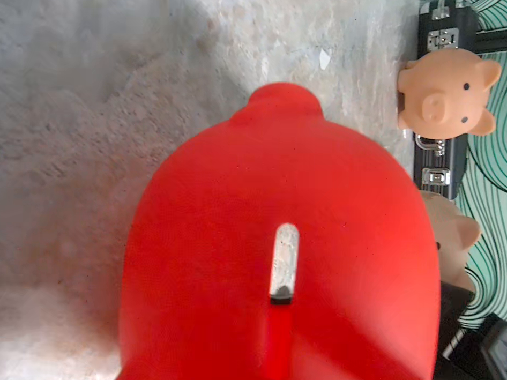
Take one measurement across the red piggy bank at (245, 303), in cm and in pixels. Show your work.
True span: about 7.6 cm
Edge pixels: (120, 303), (438, 303)
Span in pixels = 438 - 120 = 318 px
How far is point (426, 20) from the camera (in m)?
0.535
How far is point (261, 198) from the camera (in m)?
0.084
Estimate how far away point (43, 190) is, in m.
0.113
